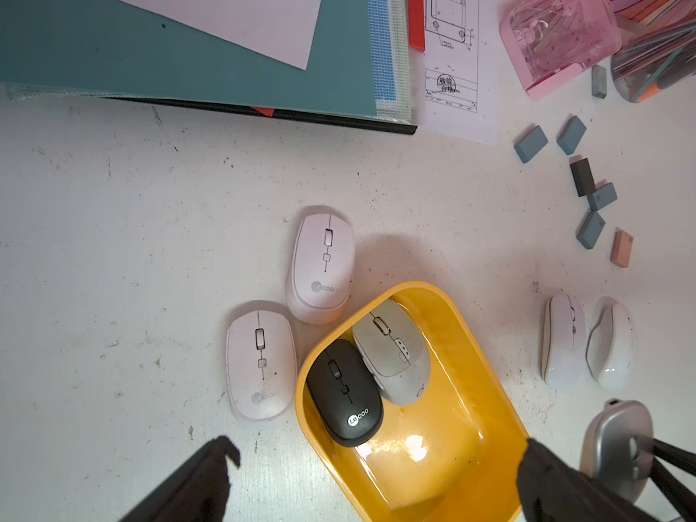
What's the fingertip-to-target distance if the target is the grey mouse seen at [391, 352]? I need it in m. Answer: I estimate 0.200 m.
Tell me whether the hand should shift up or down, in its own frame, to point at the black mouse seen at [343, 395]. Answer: For pointing at the black mouse seen at [343, 395], the required vertical shift in the tool frame is down.
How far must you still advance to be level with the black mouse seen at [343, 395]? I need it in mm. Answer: I'd say 157 mm.
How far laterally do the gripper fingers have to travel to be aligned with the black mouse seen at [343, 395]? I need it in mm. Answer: 26 mm to the left to line up with the black mouse seen at [343, 395].
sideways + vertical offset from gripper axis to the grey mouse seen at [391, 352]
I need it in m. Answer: The in-plane displacement from the gripper axis to the grey mouse seen at [391, 352] amounts to 0.018 m to the right and 0.100 m down.
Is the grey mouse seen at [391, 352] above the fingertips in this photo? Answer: Yes.
